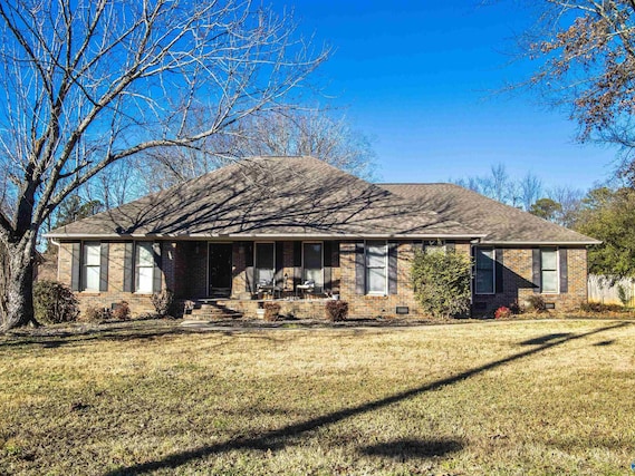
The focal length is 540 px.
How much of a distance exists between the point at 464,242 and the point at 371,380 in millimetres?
10727

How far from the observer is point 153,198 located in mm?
20363

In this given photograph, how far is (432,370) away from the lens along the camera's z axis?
8.47 m

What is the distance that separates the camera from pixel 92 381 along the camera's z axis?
7.63 m

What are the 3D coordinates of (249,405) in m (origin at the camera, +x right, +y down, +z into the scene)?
(-0.81, 1.98, 6.43)

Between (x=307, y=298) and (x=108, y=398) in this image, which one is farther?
(x=307, y=298)

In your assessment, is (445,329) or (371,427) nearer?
(371,427)

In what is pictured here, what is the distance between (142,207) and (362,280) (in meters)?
8.47

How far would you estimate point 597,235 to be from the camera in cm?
2672

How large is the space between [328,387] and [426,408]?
1553 mm

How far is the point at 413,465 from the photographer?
4517 millimetres

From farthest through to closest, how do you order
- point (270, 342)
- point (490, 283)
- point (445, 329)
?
point (490, 283)
point (445, 329)
point (270, 342)

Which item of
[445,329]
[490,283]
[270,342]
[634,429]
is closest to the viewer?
[634,429]

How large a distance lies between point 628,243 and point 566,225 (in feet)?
76.8

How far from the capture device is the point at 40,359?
368 inches

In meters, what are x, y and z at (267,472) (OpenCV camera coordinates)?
(-0.40, 1.89, 4.38)

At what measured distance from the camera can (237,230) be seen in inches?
687

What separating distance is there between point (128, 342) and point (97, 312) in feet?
21.0

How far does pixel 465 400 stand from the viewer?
6623 mm

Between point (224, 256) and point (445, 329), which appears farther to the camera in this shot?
point (224, 256)

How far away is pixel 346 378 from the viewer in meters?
7.92

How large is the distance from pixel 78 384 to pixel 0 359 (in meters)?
2.90

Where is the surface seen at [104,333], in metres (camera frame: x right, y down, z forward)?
(-5.09, 2.29, 12.99)
